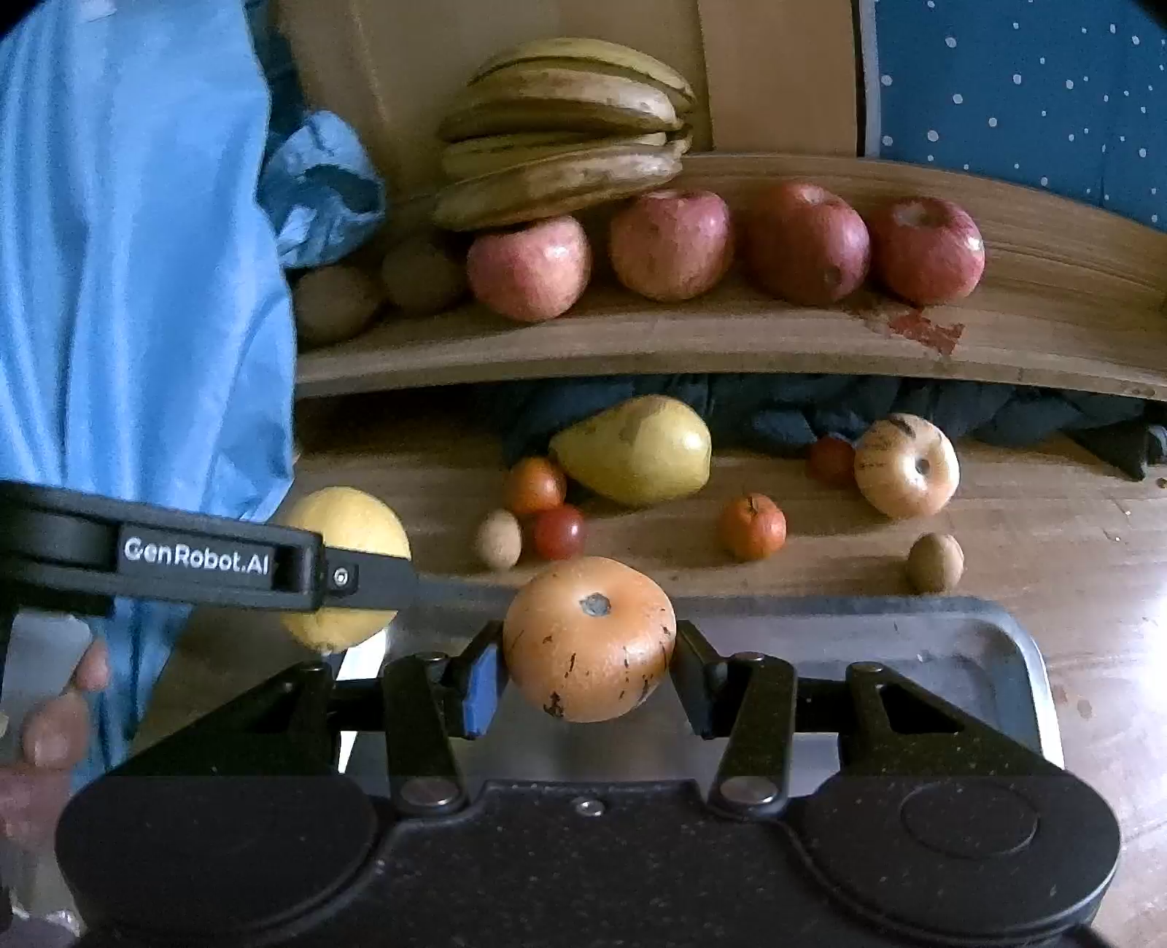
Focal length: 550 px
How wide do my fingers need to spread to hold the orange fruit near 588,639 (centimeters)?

4.1 cm or so.

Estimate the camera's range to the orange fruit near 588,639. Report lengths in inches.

It's 4.8 in away.

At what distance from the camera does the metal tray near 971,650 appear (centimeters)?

Maybe 18.1 cm.

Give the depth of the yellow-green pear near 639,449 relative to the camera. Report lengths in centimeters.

The depth is 23.5 cm.

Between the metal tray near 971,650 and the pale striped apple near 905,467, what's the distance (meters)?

They're about 0.086 m apart.

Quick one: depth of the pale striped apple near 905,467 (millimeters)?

The pale striped apple near 905,467 sits about 214 mm away.

